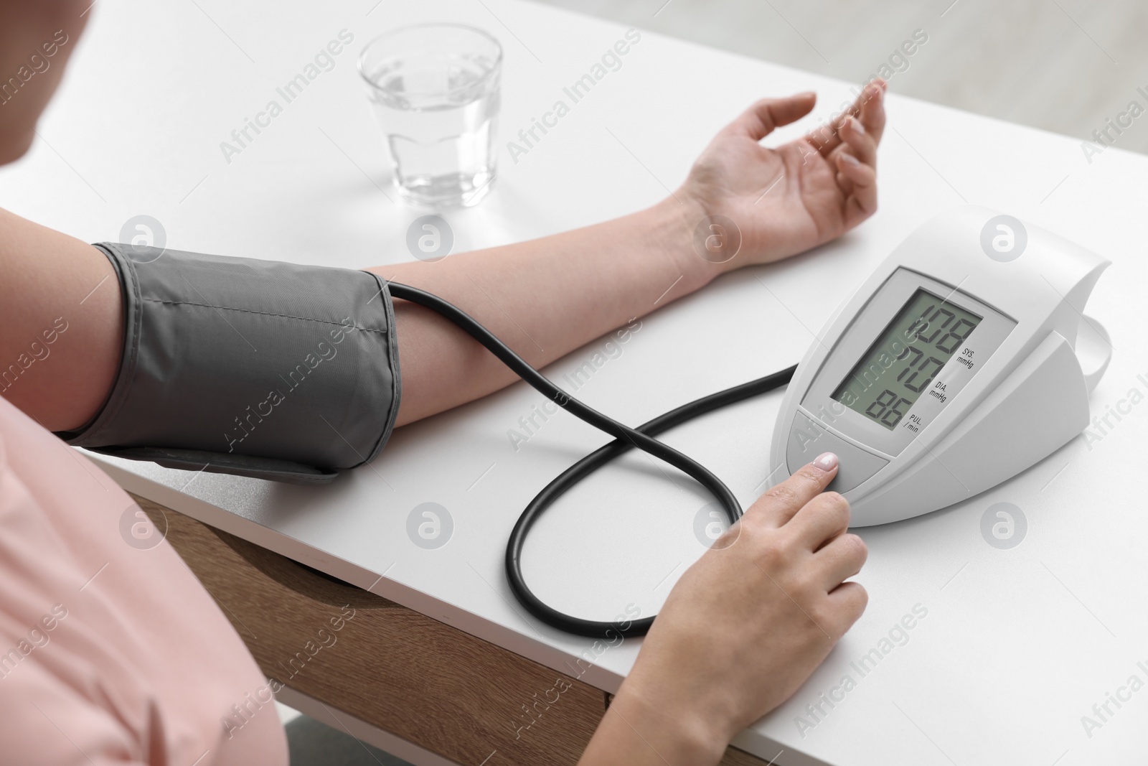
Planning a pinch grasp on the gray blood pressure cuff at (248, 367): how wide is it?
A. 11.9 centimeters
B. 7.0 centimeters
A. 11.9 centimeters
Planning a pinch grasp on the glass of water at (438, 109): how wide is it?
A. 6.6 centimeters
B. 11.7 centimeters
A. 6.6 centimeters
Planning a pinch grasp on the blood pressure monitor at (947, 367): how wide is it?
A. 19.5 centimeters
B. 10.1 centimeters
B. 10.1 centimeters
